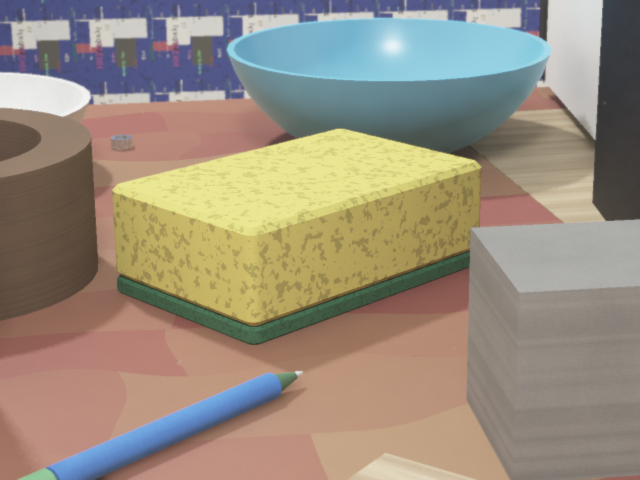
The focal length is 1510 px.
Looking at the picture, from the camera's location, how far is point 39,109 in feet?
2.257

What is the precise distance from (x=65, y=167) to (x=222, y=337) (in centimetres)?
8.0

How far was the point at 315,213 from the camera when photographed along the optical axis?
477 mm

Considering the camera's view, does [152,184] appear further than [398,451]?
Yes

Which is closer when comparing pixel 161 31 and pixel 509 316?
pixel 509 316

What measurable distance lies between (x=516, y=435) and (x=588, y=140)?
351 mm

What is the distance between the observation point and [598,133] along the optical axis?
59.8 centimetres

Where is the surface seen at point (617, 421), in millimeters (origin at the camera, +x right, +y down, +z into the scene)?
(75, 46, 381)

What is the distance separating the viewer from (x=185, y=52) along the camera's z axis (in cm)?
361.6

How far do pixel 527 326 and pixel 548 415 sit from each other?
25 mm

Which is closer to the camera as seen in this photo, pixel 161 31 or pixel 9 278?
pixel 9 278

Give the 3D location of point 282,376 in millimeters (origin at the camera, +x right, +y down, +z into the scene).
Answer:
(-11, 39, 433)

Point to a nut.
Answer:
[121,142]

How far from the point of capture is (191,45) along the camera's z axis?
361.3 centimetres

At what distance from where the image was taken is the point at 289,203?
0.484 meters

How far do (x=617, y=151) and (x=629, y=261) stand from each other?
187 millimetres

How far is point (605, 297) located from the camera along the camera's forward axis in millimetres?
370

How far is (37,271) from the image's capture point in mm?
498

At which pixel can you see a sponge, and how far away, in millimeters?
(294,231), 470 millimeters
